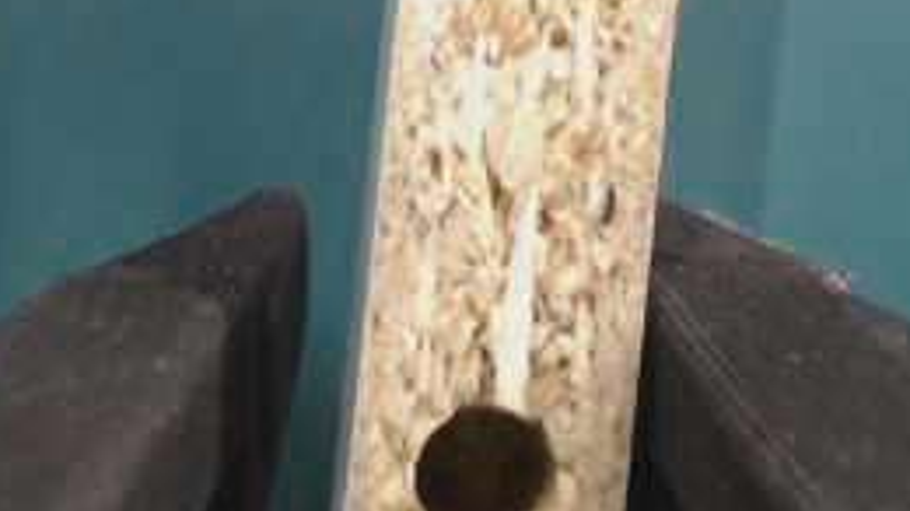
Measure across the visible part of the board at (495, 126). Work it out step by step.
Actual size ~ 1.6 cm
Opposite edges: (382, 117), (664, 141)
Size in the image = sqrt((664 - 382)**2 + (141 - 117)**2) = 283 px
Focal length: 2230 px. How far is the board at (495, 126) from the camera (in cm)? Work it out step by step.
Distance from the camera = focal length * actual size / size in the image = 2230 * 1.6 / 283 = 12.6 cm
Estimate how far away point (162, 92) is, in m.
0.16
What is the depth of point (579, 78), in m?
0.13
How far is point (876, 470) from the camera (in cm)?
9.1
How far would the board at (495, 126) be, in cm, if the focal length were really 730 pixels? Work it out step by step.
Distance from the camera = focal length * actual size / size in the image = 730 * 1.6 / 283 = 4.1 cm
